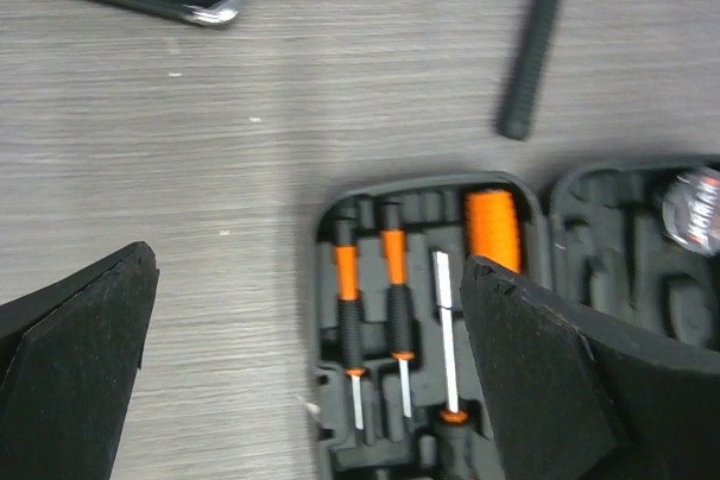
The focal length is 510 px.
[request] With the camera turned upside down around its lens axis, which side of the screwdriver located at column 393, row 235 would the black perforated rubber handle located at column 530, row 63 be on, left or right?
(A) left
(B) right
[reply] A
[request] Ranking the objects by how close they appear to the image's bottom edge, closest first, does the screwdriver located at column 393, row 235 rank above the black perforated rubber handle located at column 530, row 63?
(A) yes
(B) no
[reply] A
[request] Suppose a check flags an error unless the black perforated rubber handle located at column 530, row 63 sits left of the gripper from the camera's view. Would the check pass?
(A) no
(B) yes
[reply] A
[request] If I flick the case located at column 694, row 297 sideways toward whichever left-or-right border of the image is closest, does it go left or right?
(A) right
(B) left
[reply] A
